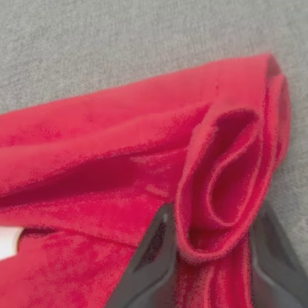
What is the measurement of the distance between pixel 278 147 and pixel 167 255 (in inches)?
1.60

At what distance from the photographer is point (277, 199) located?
94 mm

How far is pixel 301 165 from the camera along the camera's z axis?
96 millimetres

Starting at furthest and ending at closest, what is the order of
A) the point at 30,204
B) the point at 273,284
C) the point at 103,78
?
the point at 103,78 → the point at 30,204 → the point at 273,284

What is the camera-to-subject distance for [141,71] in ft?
0.454

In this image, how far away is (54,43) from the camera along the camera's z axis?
0.170 meters

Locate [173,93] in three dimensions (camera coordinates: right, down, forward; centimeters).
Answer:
(0.6, -1.7, 11.4)

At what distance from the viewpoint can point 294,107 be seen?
0.347 feet

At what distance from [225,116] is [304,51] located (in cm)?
3.8

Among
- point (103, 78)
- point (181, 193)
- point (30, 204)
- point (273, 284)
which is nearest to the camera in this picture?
point (273, 284)

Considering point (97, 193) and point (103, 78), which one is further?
point (103, 78)

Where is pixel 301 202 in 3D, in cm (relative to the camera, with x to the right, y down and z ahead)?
(3.5, 1.2, 9.1)

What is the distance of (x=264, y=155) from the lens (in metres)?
0.094

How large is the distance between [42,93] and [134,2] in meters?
0.051

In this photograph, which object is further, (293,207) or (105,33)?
(105,33)

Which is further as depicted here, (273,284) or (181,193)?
(181,193)

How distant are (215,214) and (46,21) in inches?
5.19

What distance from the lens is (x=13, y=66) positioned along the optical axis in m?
0.172

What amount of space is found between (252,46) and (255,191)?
0.177ft

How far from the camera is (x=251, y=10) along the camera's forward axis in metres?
0.132

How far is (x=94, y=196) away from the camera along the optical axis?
0.109 m

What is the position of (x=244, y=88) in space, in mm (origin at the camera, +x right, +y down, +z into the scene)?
(24, -17, 103)
